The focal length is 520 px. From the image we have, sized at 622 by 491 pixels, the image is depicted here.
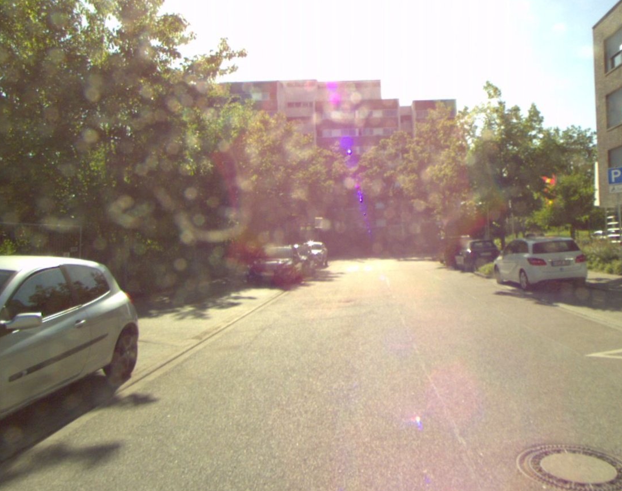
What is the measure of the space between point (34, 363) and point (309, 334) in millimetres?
5390

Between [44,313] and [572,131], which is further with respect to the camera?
[572,131]

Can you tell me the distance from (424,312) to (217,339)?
4673 mm

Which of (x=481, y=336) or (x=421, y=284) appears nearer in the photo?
(x=481, y=336)

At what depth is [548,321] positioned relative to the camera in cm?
963

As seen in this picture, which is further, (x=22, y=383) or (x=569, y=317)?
(x=569, y=317)

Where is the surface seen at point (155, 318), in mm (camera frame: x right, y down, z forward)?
(-3333, 1616, 12122)

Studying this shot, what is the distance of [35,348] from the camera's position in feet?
16.0

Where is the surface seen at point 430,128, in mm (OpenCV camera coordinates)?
(8339, -7839, 34238)

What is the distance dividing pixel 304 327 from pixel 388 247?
4461 centimetres

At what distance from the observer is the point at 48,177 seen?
12.1 metres

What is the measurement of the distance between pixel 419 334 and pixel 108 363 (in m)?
5.06

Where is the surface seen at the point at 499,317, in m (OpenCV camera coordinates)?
(4.02, 1.50, 10.46)

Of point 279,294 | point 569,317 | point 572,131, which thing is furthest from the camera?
point 572,131

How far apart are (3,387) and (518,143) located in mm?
17641

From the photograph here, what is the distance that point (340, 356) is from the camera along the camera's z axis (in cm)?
773

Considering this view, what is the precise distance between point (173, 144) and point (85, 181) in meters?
2.86

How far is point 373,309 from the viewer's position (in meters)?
12.4

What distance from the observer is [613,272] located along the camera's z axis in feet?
55.8

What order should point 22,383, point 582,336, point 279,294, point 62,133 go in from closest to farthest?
1. point 22,383
2. point 582,336
3. point 62,133
4. point 279,294

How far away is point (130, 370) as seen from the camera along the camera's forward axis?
21.7 ft

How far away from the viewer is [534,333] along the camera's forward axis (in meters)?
8.66

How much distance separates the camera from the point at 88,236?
45.8 feet
